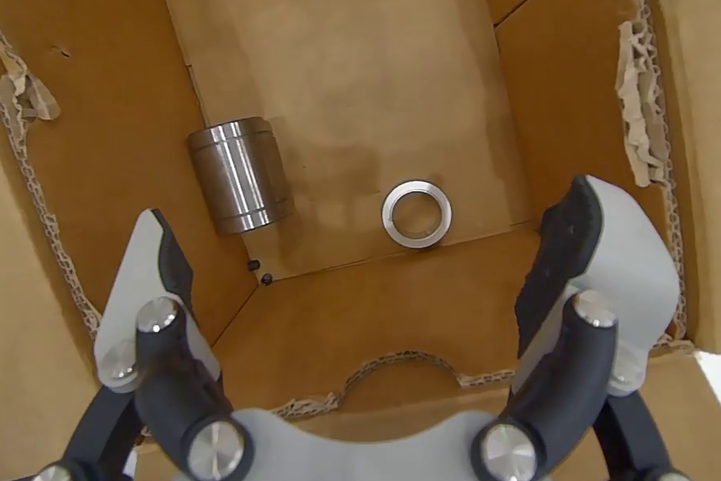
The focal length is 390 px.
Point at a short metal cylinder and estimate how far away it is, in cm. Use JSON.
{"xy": [235, 156], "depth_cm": 24.2}
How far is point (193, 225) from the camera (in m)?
0.237
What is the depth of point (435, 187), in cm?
27.4
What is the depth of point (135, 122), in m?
0.207
